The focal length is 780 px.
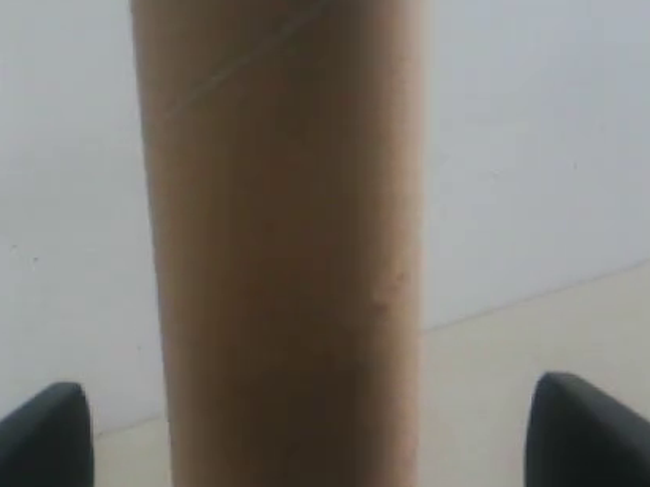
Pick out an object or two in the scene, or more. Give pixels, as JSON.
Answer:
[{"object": "tube", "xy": [290, 313]}]

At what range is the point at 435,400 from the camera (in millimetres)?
462

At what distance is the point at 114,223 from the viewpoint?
1.354 feet

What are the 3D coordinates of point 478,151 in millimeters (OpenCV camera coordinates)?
(98, -59, 501)

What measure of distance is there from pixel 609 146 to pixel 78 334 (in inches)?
14.64

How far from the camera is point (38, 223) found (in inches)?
15.53

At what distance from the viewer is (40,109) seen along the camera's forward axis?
1.233ft

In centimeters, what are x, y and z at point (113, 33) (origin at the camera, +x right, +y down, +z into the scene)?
(-10.2, -10.1, 37.8)

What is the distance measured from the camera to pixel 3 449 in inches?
3.54

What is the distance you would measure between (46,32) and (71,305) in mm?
142

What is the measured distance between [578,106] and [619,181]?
0.246 feet

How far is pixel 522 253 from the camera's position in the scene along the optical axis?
0.55 metres

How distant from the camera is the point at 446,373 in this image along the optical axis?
490 millimetres

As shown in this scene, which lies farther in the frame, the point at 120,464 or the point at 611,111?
the point at 611,111

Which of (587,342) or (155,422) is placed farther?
(587,342)

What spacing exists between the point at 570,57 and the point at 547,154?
6.4 cm

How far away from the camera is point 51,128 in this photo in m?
0.38

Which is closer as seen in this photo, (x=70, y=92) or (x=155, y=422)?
(x=70, y=92)
